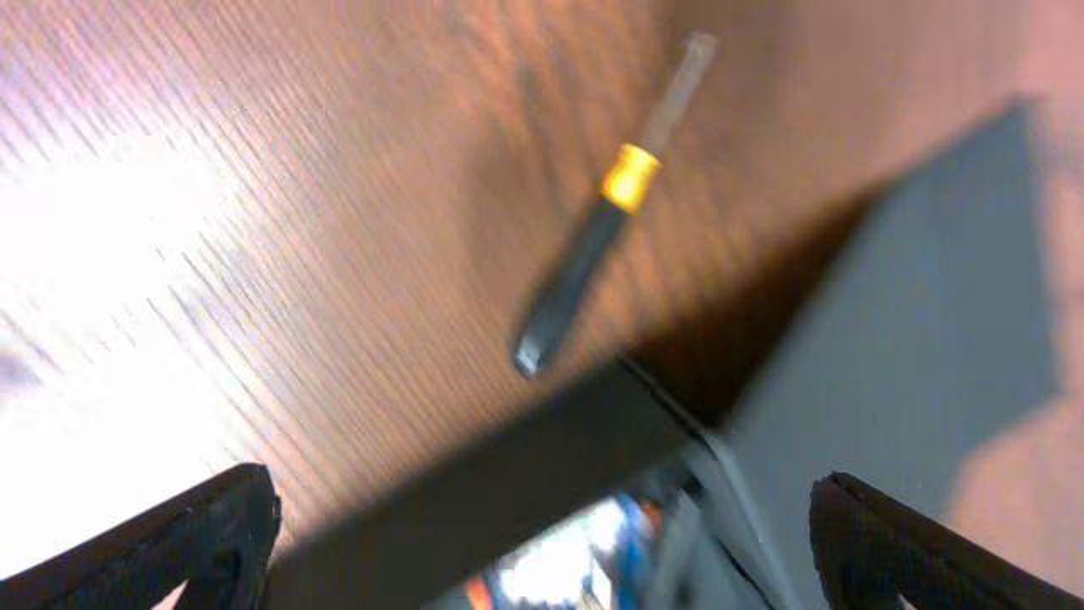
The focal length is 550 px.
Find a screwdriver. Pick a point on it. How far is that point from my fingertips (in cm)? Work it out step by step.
Where the fingertips would meet: pixel (541, 501), depth ≈ 9.5 cm
Screwdriver: pixel (597, 251), depth ≈ 21.9 cm
Ahead = object depth − fingertip depth = 21.9 − 9.5 = 12.4 cm
Right of the fingertips ≈ 2.1 cm
Down from the fingertips ≈ -5.6 cm
Total distance = √(ahead² + right² + down²) = √(12.4² + 2.1² + (-5.6)²) = 13.8 cm
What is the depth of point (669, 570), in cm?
29.1
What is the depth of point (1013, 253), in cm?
29.3
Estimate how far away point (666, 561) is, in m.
0.288
